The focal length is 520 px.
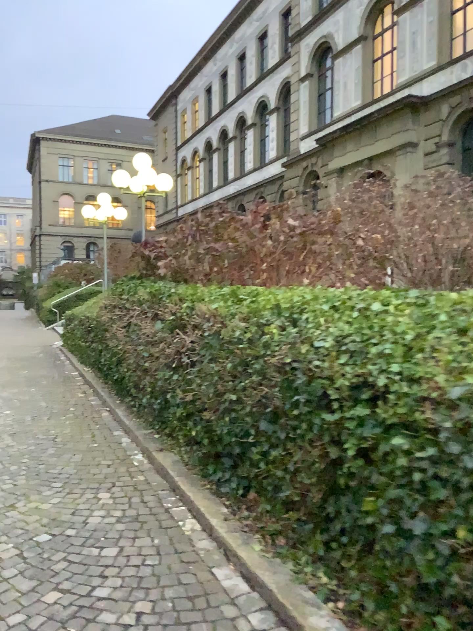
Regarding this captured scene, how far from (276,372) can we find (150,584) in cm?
125

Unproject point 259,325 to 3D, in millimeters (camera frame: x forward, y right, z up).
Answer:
(3334, 148, -107)

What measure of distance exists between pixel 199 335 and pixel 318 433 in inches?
67.0

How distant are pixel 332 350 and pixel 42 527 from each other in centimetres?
211

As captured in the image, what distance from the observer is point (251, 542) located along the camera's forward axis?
2824 millimetres

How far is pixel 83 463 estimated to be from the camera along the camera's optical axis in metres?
4.33

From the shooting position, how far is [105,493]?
371 centimetres

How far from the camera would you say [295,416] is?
8.89 ft

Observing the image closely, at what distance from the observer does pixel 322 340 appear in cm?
268

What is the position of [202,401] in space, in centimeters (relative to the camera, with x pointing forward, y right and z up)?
(373, -24, -67)

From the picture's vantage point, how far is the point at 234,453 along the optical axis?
348cm

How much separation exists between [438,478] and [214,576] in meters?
1.36

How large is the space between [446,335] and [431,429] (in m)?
0.44

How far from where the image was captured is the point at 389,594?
2.14 metres

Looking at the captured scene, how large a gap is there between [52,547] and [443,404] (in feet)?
7.54

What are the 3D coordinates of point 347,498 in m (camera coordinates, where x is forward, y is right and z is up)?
(2.45, 0.53, -0.89)

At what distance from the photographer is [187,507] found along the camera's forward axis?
3408mm

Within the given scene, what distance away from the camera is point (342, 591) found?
2318 millimetres
